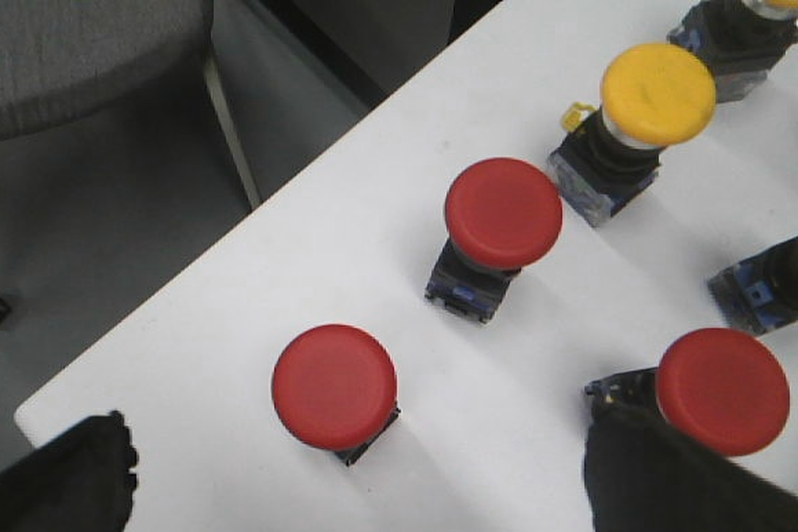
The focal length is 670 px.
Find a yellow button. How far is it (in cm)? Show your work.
Location: (658, 90)
Edges: (621, 55), (698, 132)
Apparent size = √((698 - 621)² + (132 - 55)²) = 109 px
Physical size ≈ 3.7 cm
Distance = focal length · physical size / apparent size = 670 · 3.7 / 109 = 22.7 cm
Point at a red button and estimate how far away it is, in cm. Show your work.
Location: (502, 203)
Edges: (445, 214), (561, 214)
Apparent size = 561 - 445 = 116 px
Physical size ≈ 3.7 cm
Distance = focal length · physical size / apparent size = 670 · 3.7 / 116 = 21.4 cm
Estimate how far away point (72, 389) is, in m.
0.28
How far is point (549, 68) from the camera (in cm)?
31.8
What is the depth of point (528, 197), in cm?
21.9
